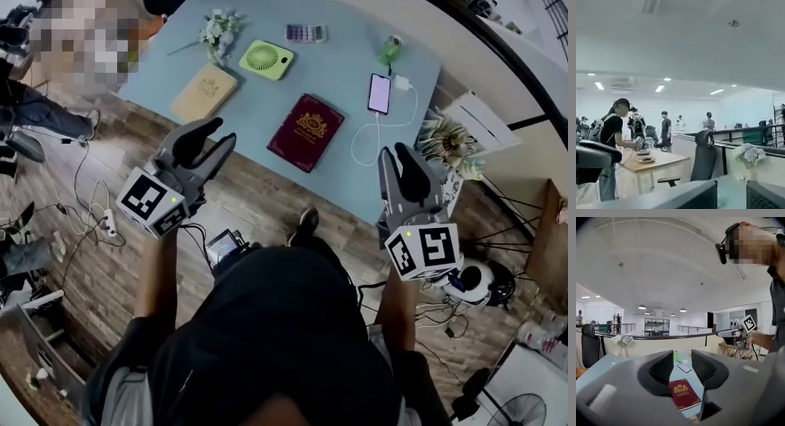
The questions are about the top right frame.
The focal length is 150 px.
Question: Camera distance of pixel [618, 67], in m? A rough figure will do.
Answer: 2.67 m

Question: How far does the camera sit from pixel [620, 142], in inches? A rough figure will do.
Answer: 78 in

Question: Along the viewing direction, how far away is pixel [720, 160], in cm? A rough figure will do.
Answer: 132 cm

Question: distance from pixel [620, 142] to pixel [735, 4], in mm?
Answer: 3071 mm

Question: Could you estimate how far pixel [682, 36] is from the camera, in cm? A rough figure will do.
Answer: 300 cm

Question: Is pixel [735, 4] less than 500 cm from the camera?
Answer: yes

